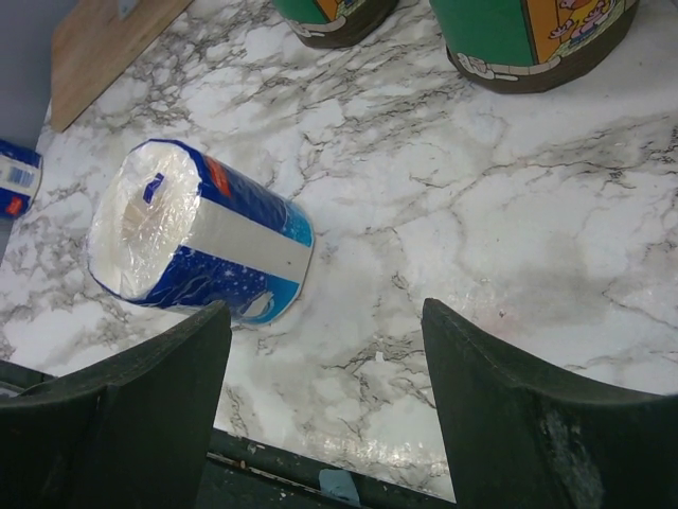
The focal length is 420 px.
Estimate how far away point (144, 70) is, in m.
0.520
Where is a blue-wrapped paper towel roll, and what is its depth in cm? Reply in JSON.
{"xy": [186, 233], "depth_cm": 22.5}
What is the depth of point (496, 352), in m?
0.095
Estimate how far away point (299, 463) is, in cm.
29.1
